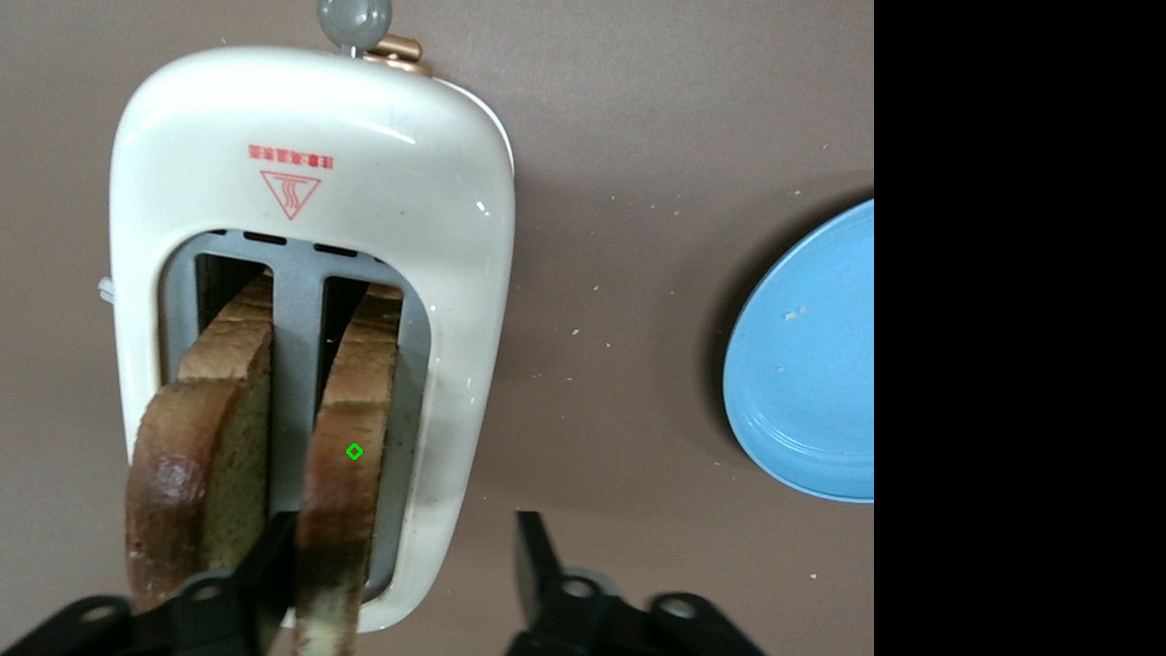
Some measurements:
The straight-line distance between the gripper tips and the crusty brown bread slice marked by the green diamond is 4.4cm.
